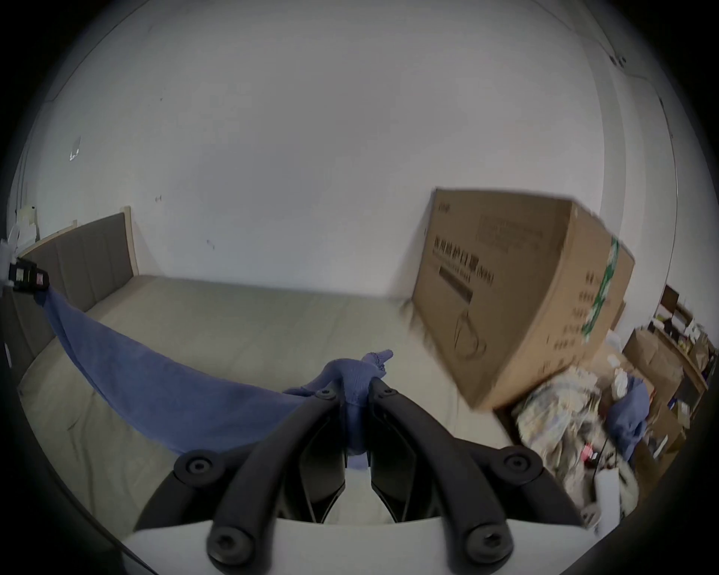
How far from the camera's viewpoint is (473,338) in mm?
459

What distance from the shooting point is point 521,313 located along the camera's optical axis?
0.321m

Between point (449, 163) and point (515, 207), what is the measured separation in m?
0.515

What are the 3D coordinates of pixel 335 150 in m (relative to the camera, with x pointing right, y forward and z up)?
(-0.089, 0.683, 0.511)

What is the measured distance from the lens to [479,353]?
1.407 ft

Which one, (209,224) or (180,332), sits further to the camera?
(209,224)

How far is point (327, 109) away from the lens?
60.7 centimetres

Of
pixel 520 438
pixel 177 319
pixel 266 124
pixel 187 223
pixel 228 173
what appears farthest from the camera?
pixel 187 223

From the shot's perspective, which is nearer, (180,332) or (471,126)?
(180,332)

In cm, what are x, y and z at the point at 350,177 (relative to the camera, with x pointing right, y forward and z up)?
(-3.6, 73.3, 41.8)

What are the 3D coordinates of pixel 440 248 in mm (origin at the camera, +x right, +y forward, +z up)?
(270, 673, 135)

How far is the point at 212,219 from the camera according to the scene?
0.732 metres

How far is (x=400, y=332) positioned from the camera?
2.219ft

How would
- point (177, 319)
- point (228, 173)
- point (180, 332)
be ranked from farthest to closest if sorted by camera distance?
point (228, 173) > point (177, 319) > point (180, 332)

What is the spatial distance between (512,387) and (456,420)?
15.4 centimetres

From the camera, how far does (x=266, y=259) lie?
0.835 m

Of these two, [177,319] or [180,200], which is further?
[180,200]

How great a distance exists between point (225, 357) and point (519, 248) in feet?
2.319

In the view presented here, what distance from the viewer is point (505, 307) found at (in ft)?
1.202

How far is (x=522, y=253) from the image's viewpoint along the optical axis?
327mm

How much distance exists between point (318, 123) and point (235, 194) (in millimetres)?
425

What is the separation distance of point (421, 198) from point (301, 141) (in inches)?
20.34

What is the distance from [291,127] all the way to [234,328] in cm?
73.8
